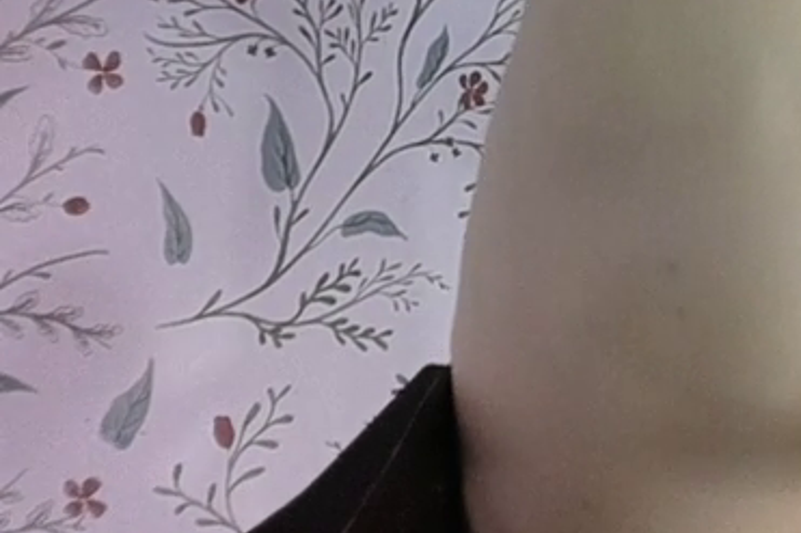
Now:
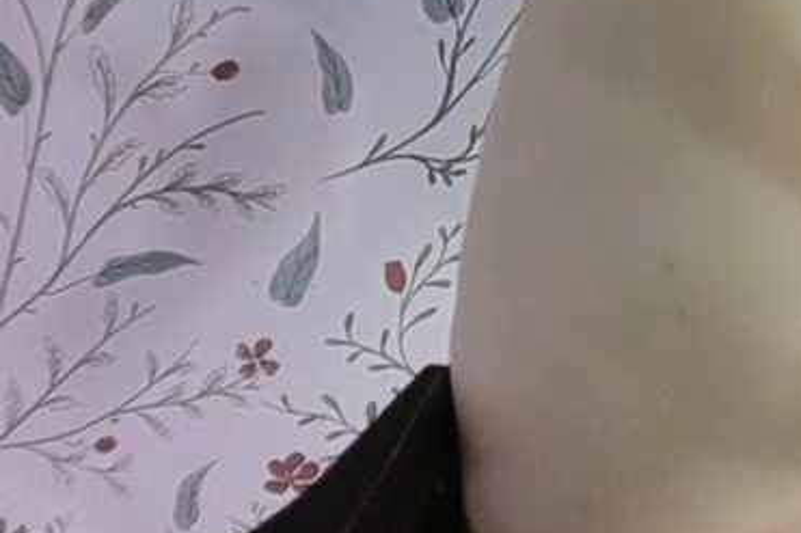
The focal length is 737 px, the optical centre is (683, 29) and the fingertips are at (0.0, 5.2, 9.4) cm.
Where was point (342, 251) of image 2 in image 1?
[173, 399]
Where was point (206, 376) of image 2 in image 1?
[31, 509]
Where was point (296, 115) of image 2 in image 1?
[138, 260]
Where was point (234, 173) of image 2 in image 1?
[74, 307]
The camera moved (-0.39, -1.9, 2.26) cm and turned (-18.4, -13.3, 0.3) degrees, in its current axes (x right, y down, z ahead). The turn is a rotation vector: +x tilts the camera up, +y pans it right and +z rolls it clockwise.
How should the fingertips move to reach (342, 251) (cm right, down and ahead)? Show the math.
In image 1: (173, 399)
Lens distortion: too large to triangulate
Depth by eye: about 20.6 cm
Right of the camera: about -10.6 cm
Down from the camera: about 6.9 cm
Offset = (right, down, depth) - fingertips = (-10.6, 6.9, 20.6) - (0.0, 5.2, 9.4) = (-10.6, 1.7, 11.2) cm
Is that point where the fingertips would close? no
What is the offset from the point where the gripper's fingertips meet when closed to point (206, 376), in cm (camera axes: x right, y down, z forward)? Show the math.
In image 1: (31, 509)
Lens distortion: too large to triangulate
Depth by eye: about 17.7 cm
Right of the camera: about -14.7 cm
Down from the camera: about 10.7 cm
Offset = (right, down, depth) - fingertips = (-14.7, 10.7, 17.7) - (0.0, 5.2, 9.4) = (-14.7, 5.5, 8.3) cm
Is that point where the fingertips would close? no
